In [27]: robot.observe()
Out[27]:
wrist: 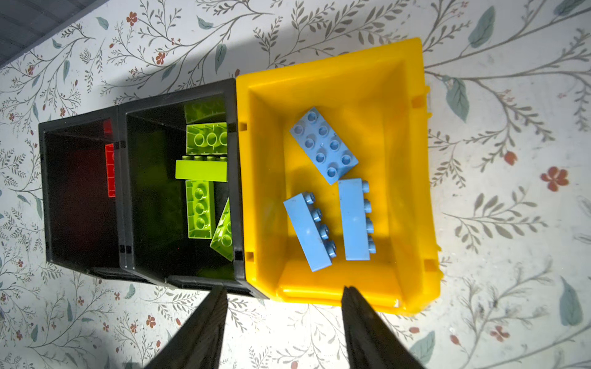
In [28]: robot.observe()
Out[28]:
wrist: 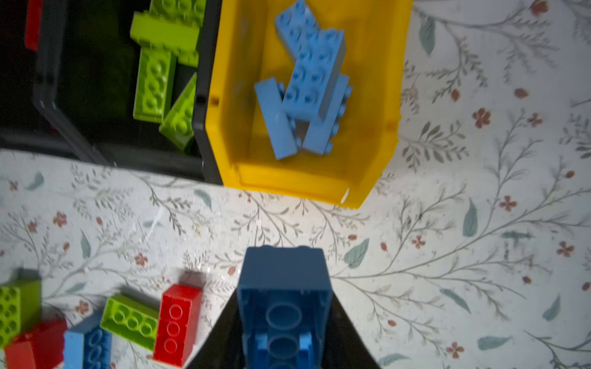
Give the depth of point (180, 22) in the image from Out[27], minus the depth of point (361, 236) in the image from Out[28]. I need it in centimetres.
5.5 cm.
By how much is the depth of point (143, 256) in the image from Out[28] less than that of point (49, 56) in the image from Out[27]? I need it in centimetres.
11.3 cm.
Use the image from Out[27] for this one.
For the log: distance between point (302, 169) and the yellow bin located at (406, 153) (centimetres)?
10.5 cm.
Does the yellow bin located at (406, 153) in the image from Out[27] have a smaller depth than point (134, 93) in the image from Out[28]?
Yes.
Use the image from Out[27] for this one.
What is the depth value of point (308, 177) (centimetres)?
21.4 cm.
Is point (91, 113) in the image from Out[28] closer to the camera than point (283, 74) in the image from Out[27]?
No.
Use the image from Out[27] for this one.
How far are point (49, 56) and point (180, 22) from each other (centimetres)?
26.7 cm.
